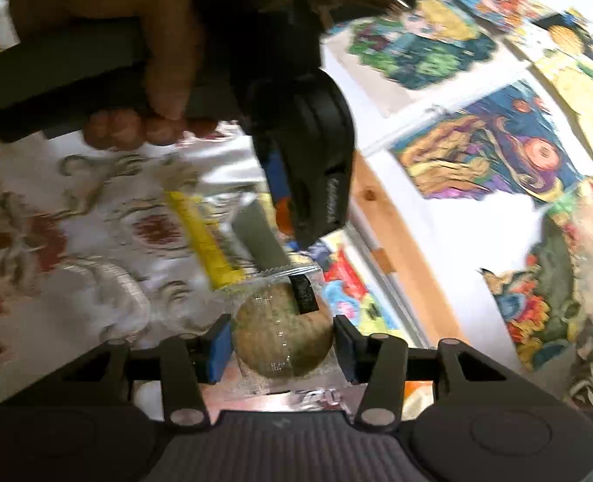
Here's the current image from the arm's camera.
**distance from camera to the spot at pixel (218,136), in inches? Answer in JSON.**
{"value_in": 12.5}

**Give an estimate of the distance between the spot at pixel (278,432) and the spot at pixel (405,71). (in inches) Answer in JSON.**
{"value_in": 28.4}

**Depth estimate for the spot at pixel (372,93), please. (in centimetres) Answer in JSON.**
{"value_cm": 62.2}

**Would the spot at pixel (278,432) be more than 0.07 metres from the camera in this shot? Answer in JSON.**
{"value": false}

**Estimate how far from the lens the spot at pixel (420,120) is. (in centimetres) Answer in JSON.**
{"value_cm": 58.6}

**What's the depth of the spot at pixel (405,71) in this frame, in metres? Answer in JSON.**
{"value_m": 0.604}

